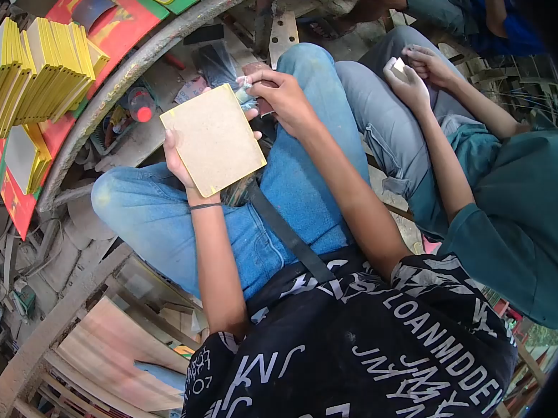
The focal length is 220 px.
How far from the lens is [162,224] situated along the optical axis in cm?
32.2

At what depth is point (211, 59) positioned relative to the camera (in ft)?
1.62

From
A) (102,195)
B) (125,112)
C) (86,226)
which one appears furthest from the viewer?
(86,226)

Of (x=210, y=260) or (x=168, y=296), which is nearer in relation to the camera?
(x=210, y=260)

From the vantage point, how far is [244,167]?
32.0 centimetres

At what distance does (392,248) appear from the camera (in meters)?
0.28

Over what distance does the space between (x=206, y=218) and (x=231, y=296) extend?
13.0 centimetres

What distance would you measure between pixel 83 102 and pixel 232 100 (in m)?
0.26

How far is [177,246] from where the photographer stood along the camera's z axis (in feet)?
1.08

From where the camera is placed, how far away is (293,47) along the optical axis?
1.058 feet

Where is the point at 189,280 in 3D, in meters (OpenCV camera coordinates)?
(-0.156, 0.127, 0.350)

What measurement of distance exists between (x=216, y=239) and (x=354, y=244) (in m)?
0.22

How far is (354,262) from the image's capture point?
0.32m

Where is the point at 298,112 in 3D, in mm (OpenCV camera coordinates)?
(29, -131, 278)

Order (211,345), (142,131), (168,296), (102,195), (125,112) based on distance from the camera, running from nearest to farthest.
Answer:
1. (211,345)
2. (102,195)
3. (125,112)
4. (142,131)
5. (168,296)

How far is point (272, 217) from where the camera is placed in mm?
357

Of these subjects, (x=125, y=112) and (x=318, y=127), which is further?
(x=125, y=112)

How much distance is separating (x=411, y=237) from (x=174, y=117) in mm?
1327

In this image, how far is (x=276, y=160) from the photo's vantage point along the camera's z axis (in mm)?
357

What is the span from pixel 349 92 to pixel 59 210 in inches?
50.58

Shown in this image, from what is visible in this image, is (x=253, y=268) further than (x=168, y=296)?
No

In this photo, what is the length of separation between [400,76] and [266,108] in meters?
0.30

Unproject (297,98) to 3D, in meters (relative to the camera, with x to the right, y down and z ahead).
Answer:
(0.029, -0.151, 0.275)
